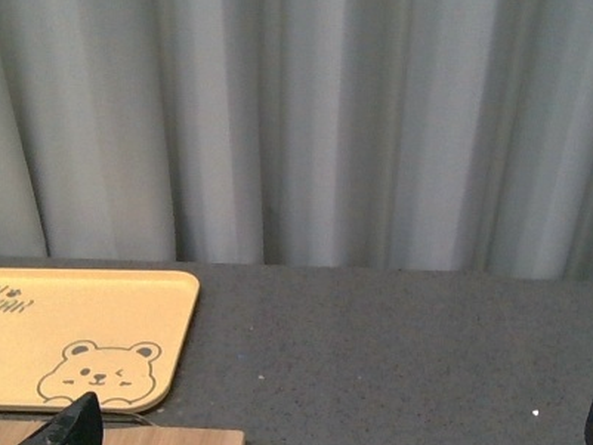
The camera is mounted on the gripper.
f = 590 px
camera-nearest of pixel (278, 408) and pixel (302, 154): pixel (278, 408)
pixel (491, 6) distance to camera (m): 0.59
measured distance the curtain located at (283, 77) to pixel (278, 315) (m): 0.27
